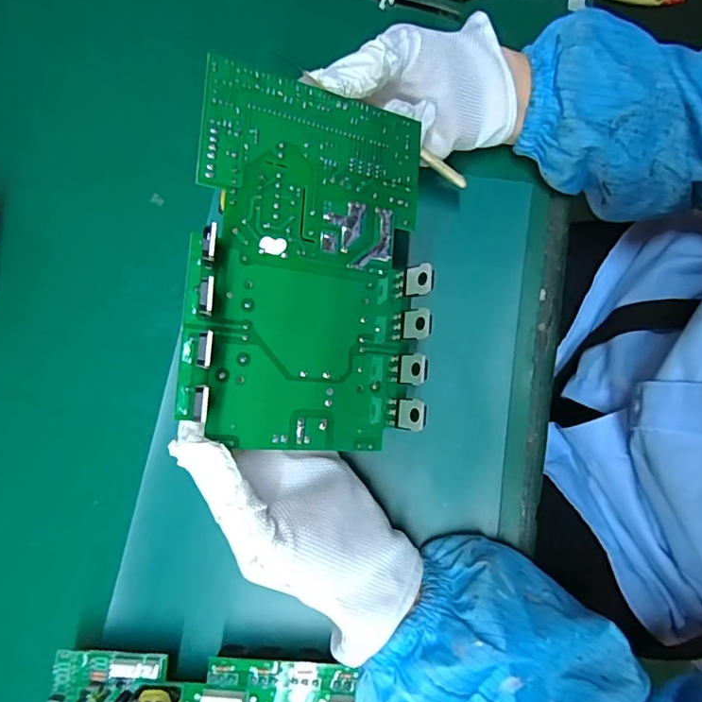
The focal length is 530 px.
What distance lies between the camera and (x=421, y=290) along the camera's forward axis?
26.4cm

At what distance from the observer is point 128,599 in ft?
1.04

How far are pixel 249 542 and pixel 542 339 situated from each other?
0.23 metres

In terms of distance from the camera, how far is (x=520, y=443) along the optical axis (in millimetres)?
339

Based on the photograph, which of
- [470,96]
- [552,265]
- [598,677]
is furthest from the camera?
[552,265]

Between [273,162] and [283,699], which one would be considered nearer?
[273,162]

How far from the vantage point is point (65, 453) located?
0.34 meters

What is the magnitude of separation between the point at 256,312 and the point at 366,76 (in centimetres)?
13.4

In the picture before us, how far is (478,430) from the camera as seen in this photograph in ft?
1.12

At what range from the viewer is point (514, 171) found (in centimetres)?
36.5

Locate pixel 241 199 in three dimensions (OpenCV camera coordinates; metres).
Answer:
(-0.051, -0.071, 0.247)

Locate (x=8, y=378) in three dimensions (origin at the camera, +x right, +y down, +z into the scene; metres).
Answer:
(-0.219, 0.017, 0.339)

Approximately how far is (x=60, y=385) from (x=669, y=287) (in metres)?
0.43

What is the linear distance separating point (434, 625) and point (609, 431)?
198 millimetres

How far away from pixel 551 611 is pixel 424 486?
3.81 inches

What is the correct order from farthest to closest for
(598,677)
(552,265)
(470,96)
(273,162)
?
(552,265) → (470,96) → (598,677) → (273,162)

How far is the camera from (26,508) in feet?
1.09

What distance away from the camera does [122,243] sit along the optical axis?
0.36 m

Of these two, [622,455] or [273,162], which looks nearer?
[273,162]

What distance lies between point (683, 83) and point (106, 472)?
0.43 meters

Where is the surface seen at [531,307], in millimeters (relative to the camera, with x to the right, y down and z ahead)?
(118, -29, 349)

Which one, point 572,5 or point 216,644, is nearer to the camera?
point 216,644

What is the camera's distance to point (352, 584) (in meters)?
0.25
